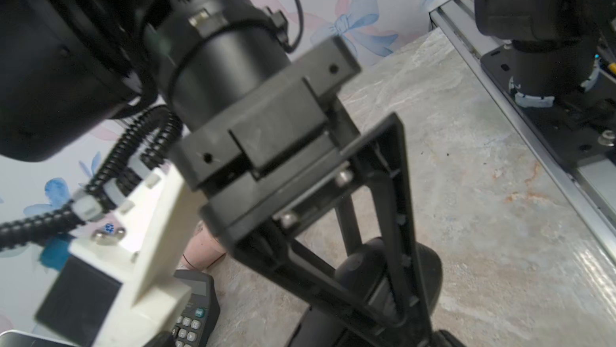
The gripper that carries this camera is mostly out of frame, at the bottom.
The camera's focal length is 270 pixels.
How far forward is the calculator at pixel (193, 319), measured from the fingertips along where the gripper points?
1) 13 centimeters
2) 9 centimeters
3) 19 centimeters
3
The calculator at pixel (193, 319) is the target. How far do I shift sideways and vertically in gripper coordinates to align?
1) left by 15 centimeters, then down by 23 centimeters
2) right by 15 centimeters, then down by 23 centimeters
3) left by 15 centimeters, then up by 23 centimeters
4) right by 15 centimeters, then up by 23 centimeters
1
